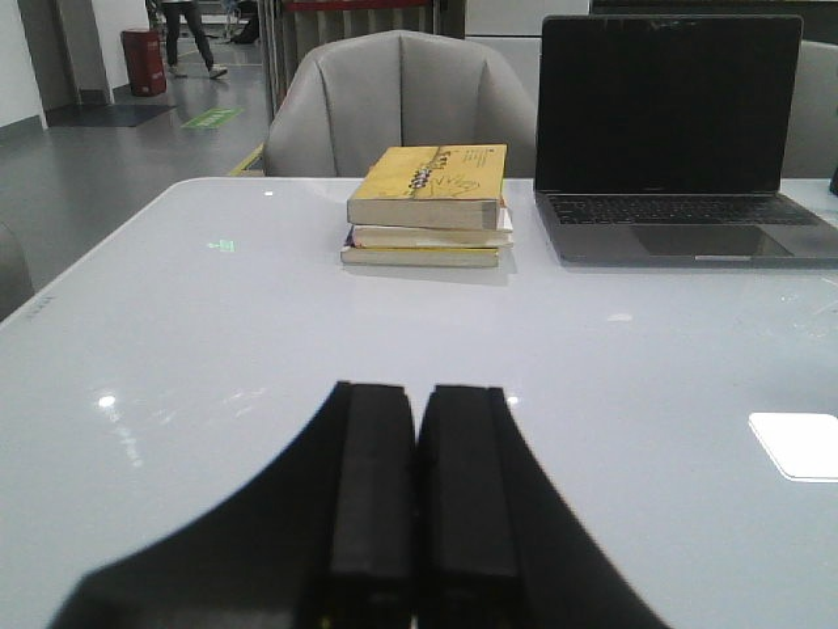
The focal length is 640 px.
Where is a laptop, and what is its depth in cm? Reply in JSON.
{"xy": [664, 108], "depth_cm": 77.4}
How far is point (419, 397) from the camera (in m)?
0.430
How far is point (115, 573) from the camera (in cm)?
6.5
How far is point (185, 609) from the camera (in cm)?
6.0
